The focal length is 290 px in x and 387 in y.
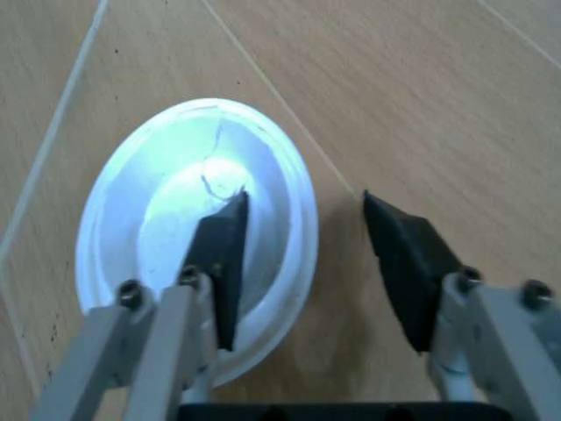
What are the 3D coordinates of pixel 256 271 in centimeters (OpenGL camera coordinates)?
(-1.1, -2.3, -14.8)

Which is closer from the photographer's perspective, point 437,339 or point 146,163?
point 437,339

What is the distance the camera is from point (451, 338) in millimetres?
89

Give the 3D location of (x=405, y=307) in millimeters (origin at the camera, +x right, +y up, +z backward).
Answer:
(47, -26, -105)

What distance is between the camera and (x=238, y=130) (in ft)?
0.499

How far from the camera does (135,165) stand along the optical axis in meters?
0.150

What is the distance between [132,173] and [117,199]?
13 millimetres

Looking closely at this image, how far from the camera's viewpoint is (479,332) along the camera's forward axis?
0.075 meters

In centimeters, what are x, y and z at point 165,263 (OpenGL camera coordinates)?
(-5.8, -1.9, -14.5)

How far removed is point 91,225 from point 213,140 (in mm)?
68

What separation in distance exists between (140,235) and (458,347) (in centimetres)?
14.9

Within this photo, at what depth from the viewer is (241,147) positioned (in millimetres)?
156

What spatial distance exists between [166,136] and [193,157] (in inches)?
0.66

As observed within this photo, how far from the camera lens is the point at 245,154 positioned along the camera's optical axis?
6.16 inches

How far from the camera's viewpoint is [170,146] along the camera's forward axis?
0.511 ft

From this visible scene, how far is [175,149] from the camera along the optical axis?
0.157 m

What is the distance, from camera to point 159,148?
15.4 centimetres

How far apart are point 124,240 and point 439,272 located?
0.145 m

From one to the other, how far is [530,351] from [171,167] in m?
0.158
